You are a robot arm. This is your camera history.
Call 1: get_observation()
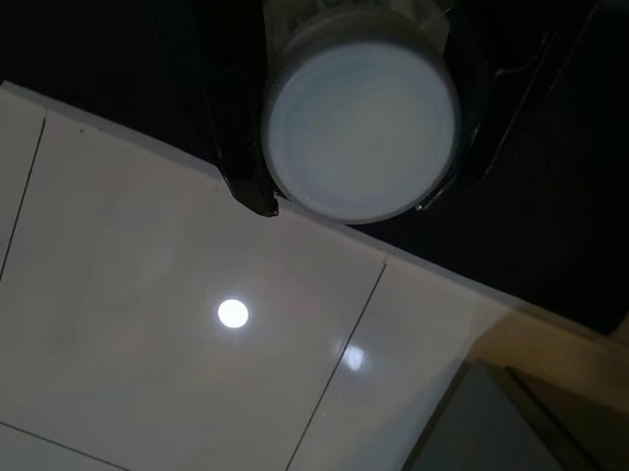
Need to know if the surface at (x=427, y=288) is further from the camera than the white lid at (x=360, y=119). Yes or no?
Yes
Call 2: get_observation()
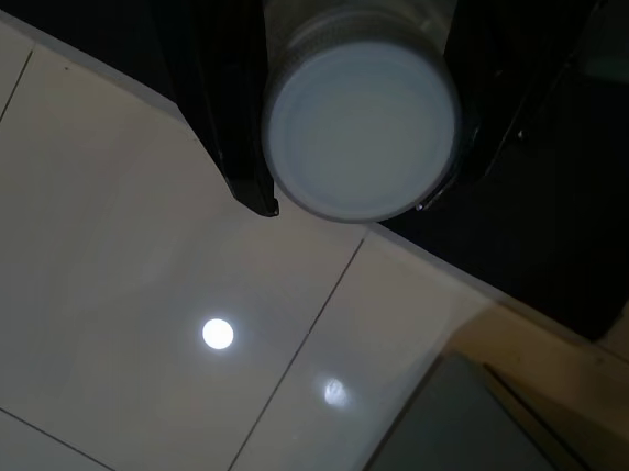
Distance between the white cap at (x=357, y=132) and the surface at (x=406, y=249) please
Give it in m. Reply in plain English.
0.663 metres
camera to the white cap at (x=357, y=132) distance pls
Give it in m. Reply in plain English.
About 0.073 metres.
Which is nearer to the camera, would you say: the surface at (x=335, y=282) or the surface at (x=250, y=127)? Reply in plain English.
The closer one is the surface at (x=250, y=127).
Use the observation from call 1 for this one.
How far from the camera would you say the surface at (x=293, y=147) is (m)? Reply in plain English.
Somewhere near 0.073 metres.
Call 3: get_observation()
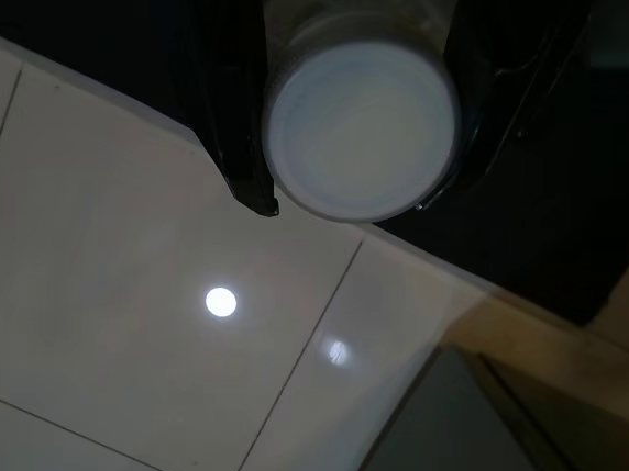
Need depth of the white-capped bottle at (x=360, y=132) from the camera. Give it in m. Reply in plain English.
About 0.075 metres.
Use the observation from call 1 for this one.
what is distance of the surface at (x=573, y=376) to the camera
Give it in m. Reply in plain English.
About 0.817 metres.
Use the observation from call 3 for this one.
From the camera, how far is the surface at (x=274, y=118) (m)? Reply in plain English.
Roughly 0.073 metres from the viewpoint.
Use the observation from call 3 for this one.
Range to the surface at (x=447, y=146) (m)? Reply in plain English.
Depth: 0.076 metres.
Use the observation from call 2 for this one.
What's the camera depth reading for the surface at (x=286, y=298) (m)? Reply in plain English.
Somewhere near 0.729 metres.
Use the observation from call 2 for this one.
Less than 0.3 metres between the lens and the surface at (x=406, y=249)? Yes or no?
No
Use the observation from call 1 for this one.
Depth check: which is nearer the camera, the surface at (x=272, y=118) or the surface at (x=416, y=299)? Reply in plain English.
The surface at (x=272, y=118) is closest.
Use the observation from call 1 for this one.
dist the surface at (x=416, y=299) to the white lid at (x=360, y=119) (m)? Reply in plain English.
Looks like 0.730 metres.
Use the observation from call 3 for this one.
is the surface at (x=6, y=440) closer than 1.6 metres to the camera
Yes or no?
Yes
